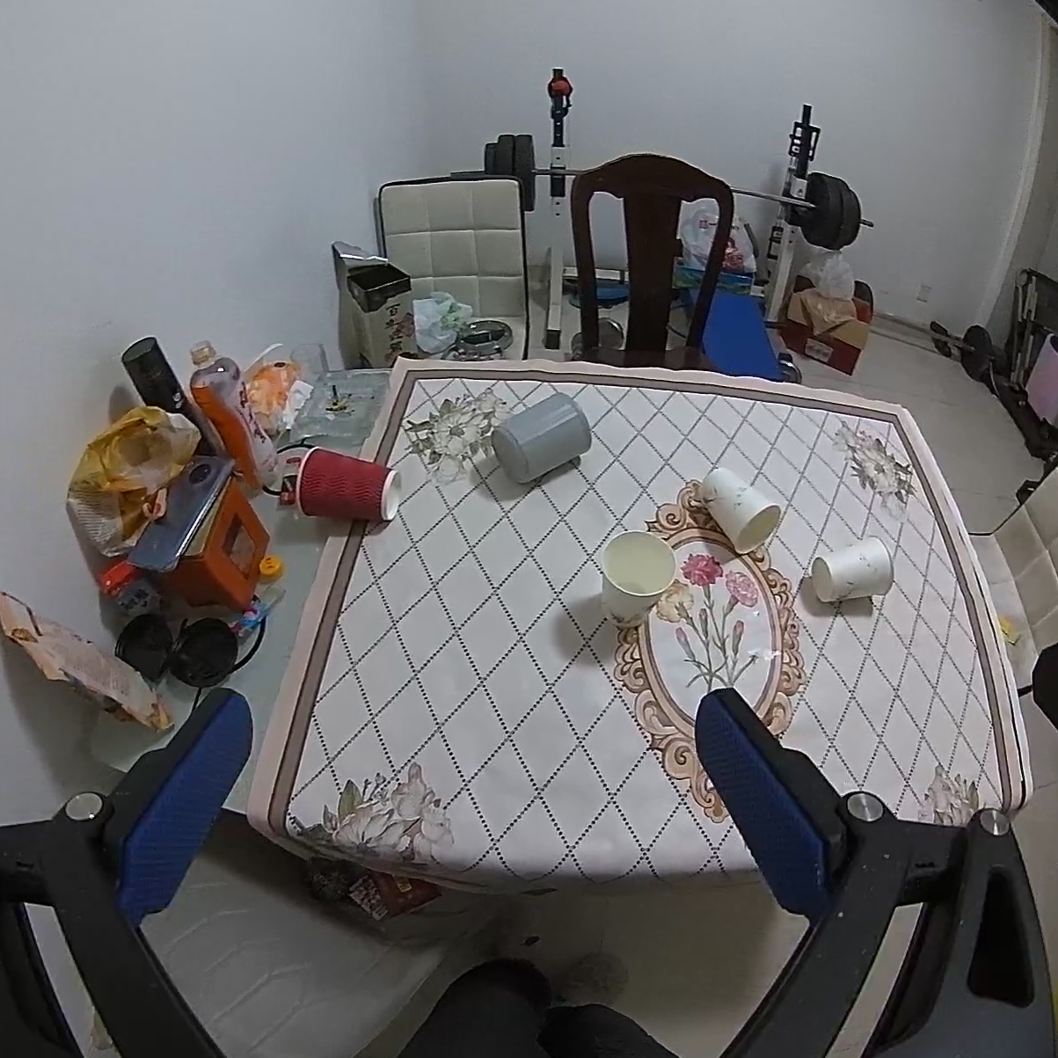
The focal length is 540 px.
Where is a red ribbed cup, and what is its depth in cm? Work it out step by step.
Pixel: (336, 486)
Endpoints: (343, 518), (353, 457)
Span in the image = sqrt((353 - 343)^2 + (518 - 457)^2) = 62 px
True span: about 7.4 cm
Depth = focal length * true span / span in the image = 540 * 7.4 / 62 = 64.5 cm
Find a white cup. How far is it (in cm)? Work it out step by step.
Pixel: (639, 561)
Endpoints: (638, 532), (640, 622)
Span in the image = sqrt((640 - 638)^2 + (622 - 532)^2) = 90 px
True span: about 9.0 cm
Depth = focal length * true span / span in the image = 540 * 9.0 / 90 = 54.0 cm
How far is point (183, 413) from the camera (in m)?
0.608
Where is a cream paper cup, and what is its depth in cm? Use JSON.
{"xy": [859, 569], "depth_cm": 49.5}
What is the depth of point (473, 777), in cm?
47.4
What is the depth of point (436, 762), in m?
0.485
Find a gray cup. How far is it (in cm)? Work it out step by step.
Pixel: (546, 434)
Endpoints: (526, 409), (557, 467)
Span in the image = sqrt((557 - 526)^2 + (467 - 409)^2) = 66 px
True span: about 8.1 cm
Depth = focal length * true span / span in the image = 540 * 8.1 / 66 = 66.3 cm
